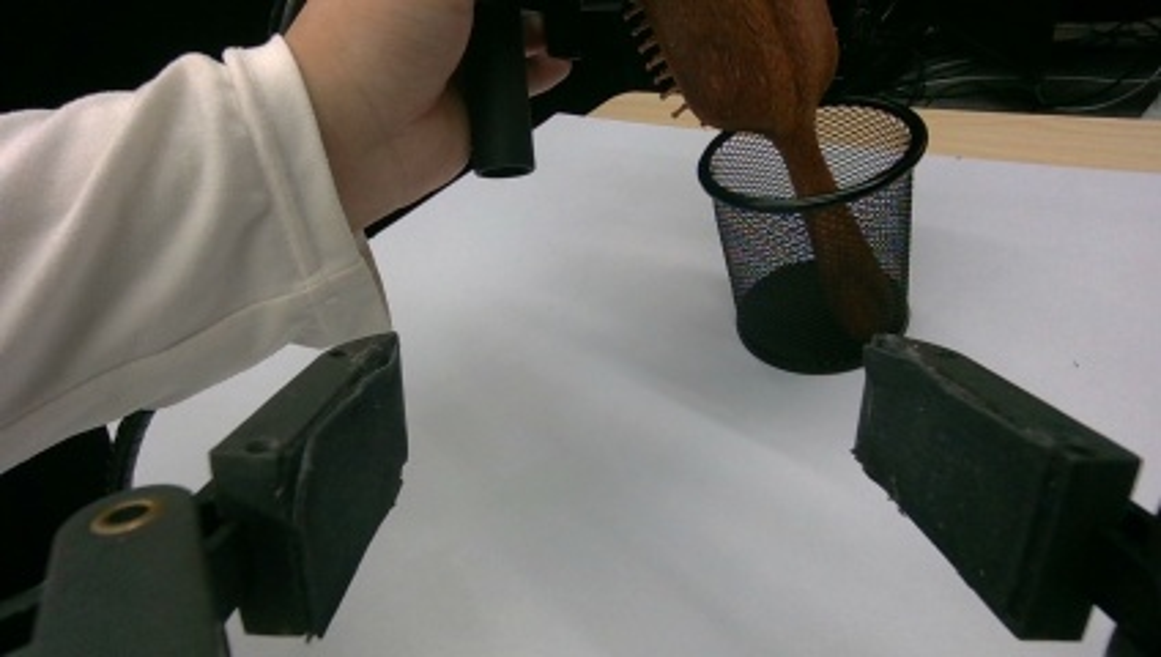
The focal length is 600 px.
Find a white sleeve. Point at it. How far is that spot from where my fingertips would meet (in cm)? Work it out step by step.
Where the fingertips would meet: at (626, 362), depth ≈ 11.2 cm
White sleeve: at (187, 264), depth ≈ 16.5 cm
Forward = object depth − fingertip depth = 16.5 − 11.2 = 5.3 cm
Right of the fingertips ≈ -11.8 cm
Down from the fingertips ≈ -2.4 cm
Total distance = √(forward² + right² + down²) = √(5.3² + (-11.8)² + (-2.4)²) = 13.2 cm
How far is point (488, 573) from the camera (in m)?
0.26
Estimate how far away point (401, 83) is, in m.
0.19
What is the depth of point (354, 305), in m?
0.19
